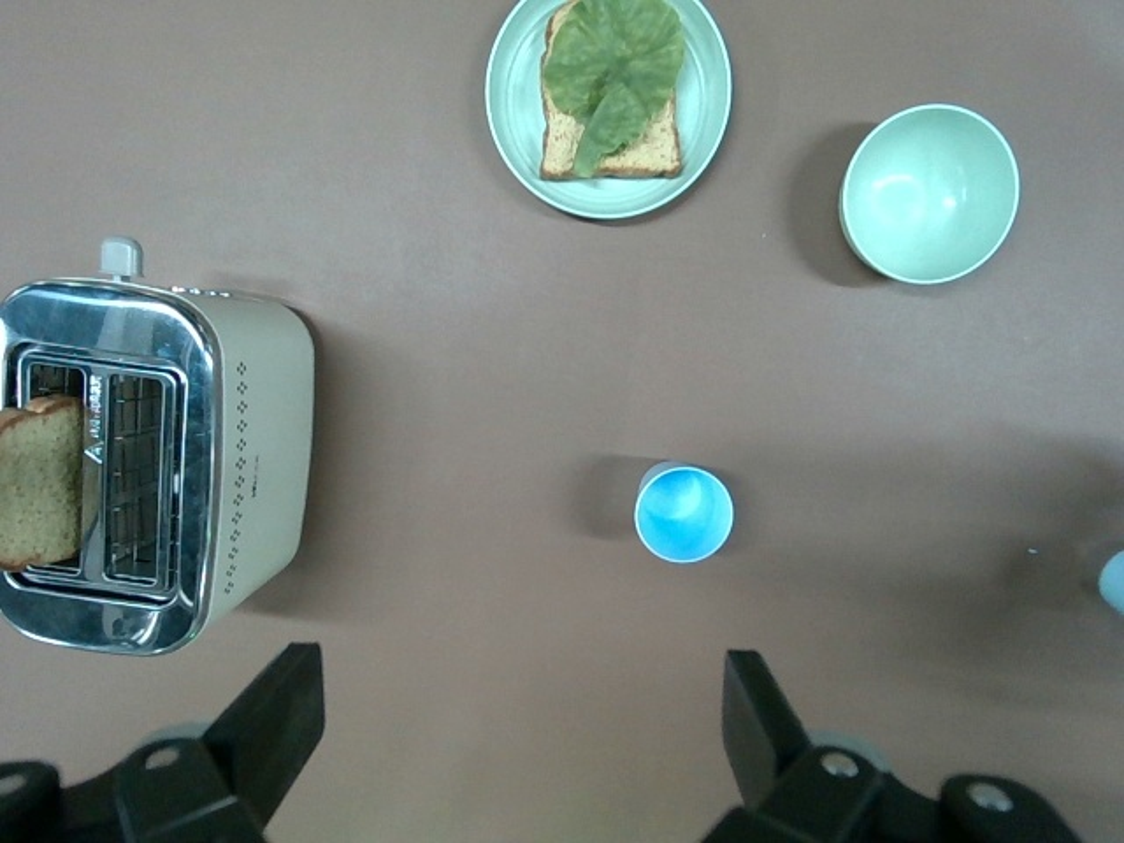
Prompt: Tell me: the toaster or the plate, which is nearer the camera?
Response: The toaster is closer.

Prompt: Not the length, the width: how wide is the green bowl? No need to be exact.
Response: I'd say 13 centimeters.

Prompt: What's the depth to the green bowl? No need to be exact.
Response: Estimated at 56 centimeters.

